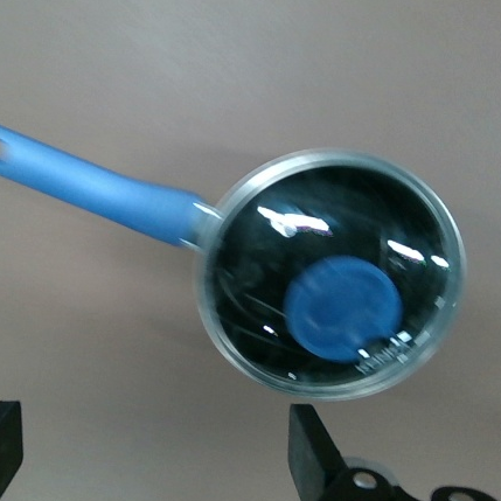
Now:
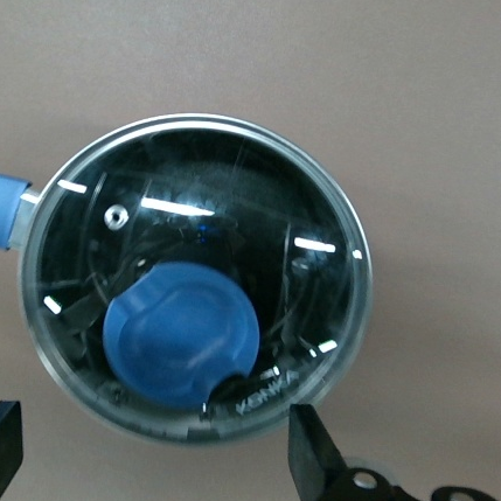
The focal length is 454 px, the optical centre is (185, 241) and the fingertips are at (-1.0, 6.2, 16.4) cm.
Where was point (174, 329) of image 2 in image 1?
[339, 303]
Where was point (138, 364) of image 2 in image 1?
[309, 329]
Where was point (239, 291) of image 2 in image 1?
[386, 276]
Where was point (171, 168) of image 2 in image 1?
[322, 189]
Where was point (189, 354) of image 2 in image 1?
[347, 321]
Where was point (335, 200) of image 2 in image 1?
[441, 216]
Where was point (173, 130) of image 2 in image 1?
[327, 161]
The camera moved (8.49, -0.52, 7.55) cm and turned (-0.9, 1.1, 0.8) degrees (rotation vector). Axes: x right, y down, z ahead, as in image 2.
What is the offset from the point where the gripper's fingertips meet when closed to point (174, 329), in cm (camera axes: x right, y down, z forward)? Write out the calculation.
In image 1: (339, 303)
Lens distortion: small
Corrected for the turn = (339, 303) rotated by (0.9, -1.1, -0.8) degrees = (330, 293)
Disparity in x = 330 − 174 = 156 px
Pixels from centre = 330 − 185 = 145 px
Depth = (focal length × move right − pixels from centre × move ahead) / disparity = (454 × 8.49 − 145 × 7.55) / 156 = (3854.46 − 1094.75) / 156 = 2759.71 / 156 = 17.7 cm
Right of the camera = (x − centre x) × depth / focal length = (174 − 185) × 17.7 / 454 = -0.4 cm
Down from the camera = (y − centre y) × depth / focal length = (329 − 241) × 17.7 / 454 = 3.4 cm
From the fingertips = (right, down, depth) − fingertips = (-0.4, 3.4, 17.7) − (-1.0, 6.2, 16.4) = (0.6, -2.8, 1.3) cm
Would the fingertips close on that exact spot? no
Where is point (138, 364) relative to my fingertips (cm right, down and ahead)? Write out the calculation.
In image 1: (309, 329)
Lens distortion: small
Corrected for the turn = (309, 329) rotated by (0.9, -1.1, -0.8) degrees = (300, 320)
Disparity in x = 300 − 138 = 162 px
Pixels from centre = 300 − 185 = 115 px
Depth = (focal length × move right − pixels from centre × move ahead) / disparity = (454 × 8.49 − 115 × 7.55) / 162 = (3854.46 − 868.25) / 162 = 2986.21 / 162 = 18.4 cm
Right of the camera = (x − centre x) × depth / focal length = (138 − 185) × 18.4 / 454 = -1.9 cm
Down from the camera = (y − centre y) × depth / focal length = (364 − 241) × 18.4 / 454 = 5.0 cm
From the fingertips = (right, down, depth) − fingertips = (-1.9, 5.0, 18.4) − (-1.0, 6.2, 16.4) = (-0.9, -1.2, 2.0) cm
Would the fingertips close on that exact spot? no
